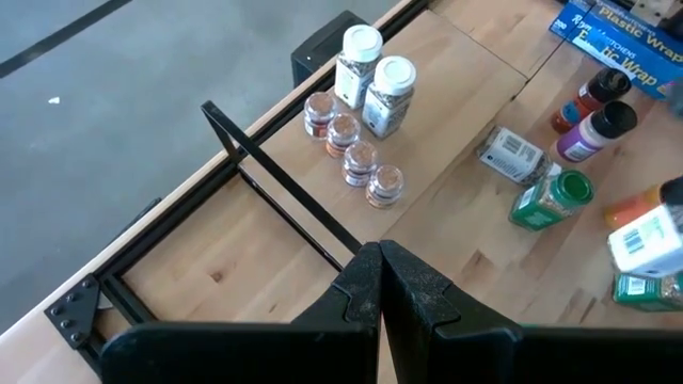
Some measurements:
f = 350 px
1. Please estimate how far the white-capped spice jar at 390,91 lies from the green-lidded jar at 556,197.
9in
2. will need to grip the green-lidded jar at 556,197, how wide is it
2in
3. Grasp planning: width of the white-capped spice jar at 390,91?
2in
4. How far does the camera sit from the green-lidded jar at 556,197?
16in
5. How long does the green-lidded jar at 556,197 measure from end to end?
4in
